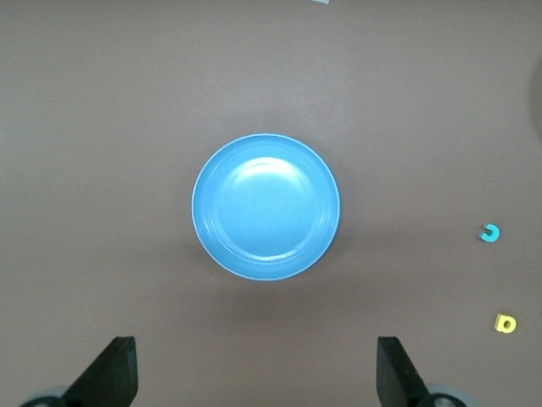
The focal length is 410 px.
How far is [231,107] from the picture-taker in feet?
1.833

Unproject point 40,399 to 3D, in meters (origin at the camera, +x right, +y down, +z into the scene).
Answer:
(-0.060, 0.051, 0.110)

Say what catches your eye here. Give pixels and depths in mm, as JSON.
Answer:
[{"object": "blue plate", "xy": [266, 208], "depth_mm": 565}]

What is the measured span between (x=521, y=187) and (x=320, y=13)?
1.203 ft

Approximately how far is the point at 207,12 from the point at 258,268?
0.355 m

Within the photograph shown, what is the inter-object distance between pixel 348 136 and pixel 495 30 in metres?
0.244

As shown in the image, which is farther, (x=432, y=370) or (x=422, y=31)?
(x=432, y=370)

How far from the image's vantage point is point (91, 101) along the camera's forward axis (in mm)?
566

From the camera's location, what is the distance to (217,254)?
56.3 cm

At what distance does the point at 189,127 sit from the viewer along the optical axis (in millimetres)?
564

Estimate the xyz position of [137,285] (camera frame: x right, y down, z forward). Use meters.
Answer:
(-0.190, 0.116, 0.590)

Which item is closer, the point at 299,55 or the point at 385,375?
the point at 385,375

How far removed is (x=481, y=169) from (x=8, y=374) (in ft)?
2.425

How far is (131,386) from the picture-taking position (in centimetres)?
15.0

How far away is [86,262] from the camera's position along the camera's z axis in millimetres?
590

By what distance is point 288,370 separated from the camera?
59.4 cm

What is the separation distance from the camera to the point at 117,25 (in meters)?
0.554
